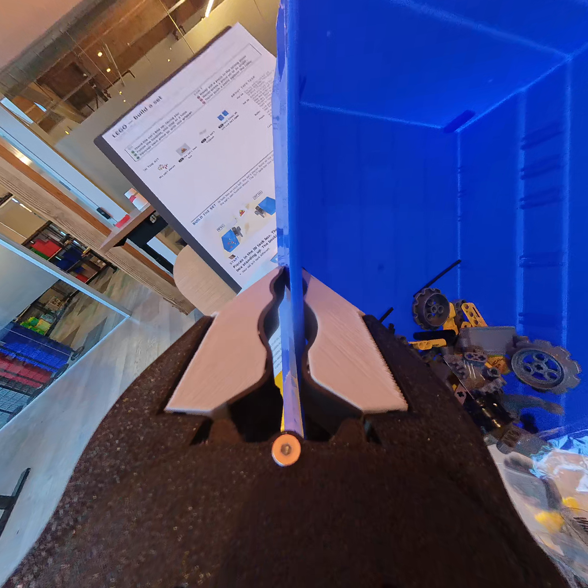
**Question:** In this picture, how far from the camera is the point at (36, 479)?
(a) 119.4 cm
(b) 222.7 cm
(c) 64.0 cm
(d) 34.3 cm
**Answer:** (b) 222.7 cm

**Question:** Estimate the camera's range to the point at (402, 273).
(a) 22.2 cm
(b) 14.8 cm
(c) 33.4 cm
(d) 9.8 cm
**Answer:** (a) 22.2 cm

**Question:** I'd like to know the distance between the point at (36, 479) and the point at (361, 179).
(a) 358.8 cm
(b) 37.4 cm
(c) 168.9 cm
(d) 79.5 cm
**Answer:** (a) 358.8 cm

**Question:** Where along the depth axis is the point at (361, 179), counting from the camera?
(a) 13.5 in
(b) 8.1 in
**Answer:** (b) 8.1 in

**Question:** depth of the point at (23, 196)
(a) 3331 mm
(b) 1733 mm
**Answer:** (b) 1733 mm

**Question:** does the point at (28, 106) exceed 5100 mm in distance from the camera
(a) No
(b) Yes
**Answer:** (a) No

